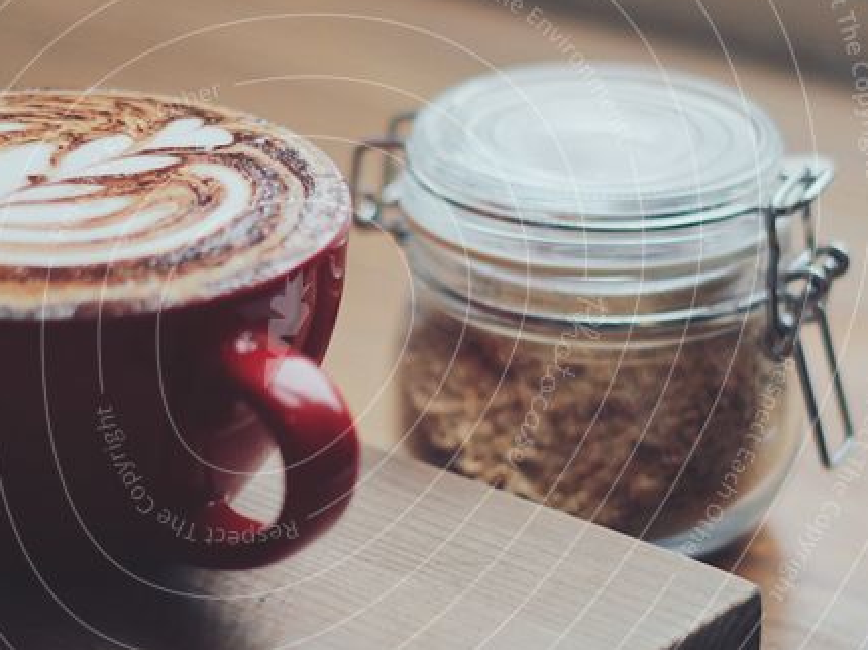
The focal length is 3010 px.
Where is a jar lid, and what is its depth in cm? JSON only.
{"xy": [594, 148], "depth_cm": 66.7}
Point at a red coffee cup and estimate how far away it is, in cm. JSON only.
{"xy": [69, 406], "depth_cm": 55.5}
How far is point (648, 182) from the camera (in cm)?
64.8
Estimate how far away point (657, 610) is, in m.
0.598
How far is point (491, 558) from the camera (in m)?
0.614
